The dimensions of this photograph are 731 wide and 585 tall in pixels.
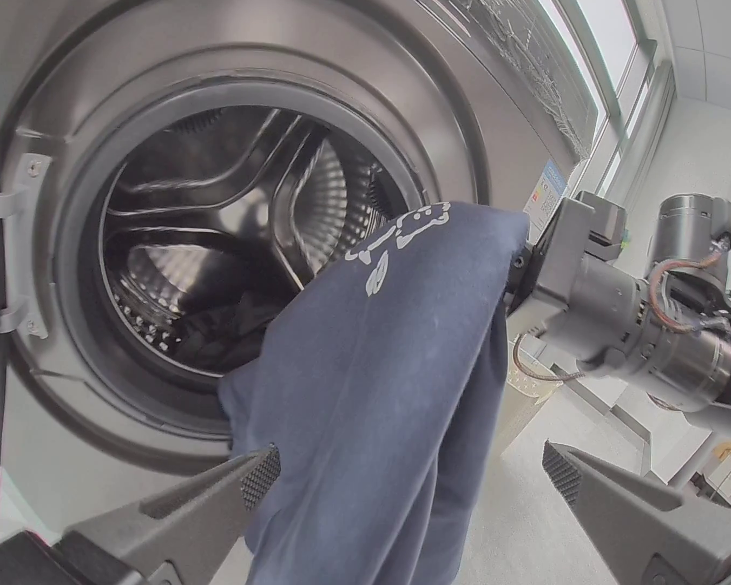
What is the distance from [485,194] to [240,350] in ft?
1.123

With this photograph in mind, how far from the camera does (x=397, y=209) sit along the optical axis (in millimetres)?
249

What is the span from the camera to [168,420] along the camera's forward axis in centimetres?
22.8

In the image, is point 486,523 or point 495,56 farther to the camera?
point 486,523

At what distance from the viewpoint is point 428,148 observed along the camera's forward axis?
220 mm

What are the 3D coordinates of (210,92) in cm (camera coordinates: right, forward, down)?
(-9.6, 13.9, -11.9)

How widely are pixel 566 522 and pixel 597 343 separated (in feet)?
3.340

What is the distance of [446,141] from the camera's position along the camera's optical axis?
0.221 meters

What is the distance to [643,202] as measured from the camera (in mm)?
1460

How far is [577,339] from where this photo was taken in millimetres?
117

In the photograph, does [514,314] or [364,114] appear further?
[364,114]

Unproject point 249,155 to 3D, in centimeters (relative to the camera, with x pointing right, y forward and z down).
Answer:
(-18.4, 40.6, -21.2)

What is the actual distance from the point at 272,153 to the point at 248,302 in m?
0.236

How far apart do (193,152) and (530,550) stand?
3.704ft

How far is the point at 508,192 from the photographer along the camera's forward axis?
0.891 feet

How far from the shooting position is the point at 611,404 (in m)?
1.570

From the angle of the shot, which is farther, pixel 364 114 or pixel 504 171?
pixel 504 171

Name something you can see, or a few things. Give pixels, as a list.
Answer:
- shirt [375, 382]
